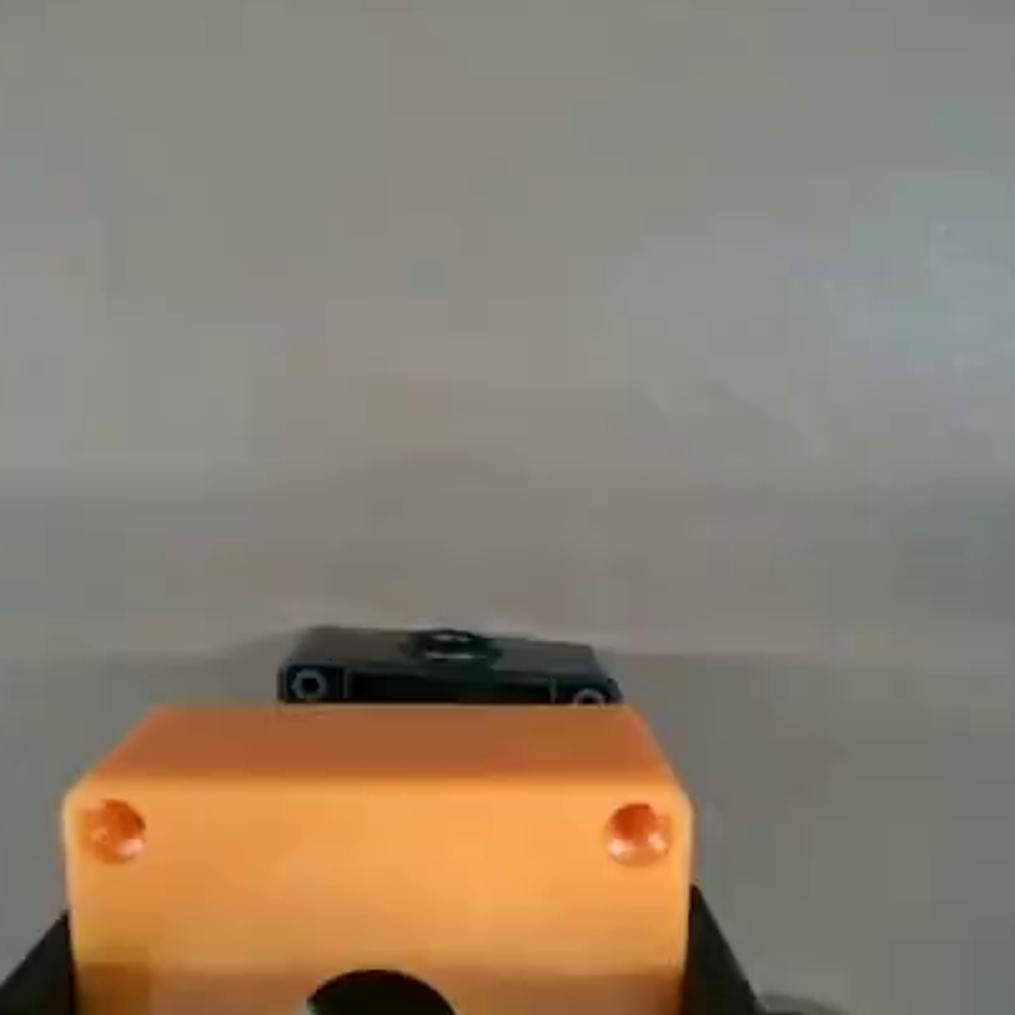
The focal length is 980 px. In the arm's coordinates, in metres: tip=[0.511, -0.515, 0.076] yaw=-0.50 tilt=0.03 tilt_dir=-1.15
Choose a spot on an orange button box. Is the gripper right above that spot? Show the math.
Orange button box: at (378, 908)
Where the gripper would land: (399, 907)
Gap right in the picture ≈ -0.001 m
Gap up in the picture ≈ 0.018 m
Picture right, in the arm's axes = (cos(yaw), sin(yaw)) = (cos(-0.50), sin(-0.50)) = (0.878, -0.479)
Picture up, in the arm's axes = (-sin(yaw), cos(yaw)) = (0.479, 0.878)
Move = gap right × picture right + gap up × picture up = -0.001 × (0.878, -0.479) + 0.018 × (0.479, 0.878) = (0.008, 0.016) m
Goal = tip + move = (0.511, -0.515) + (0.008, 0.016) = (0.519, -0.499) m
Distance to move = √(0.008² + 0.016²) = 0.018 m
Lined up (within 0.02 m)? 0.018 < 0.02, so yes
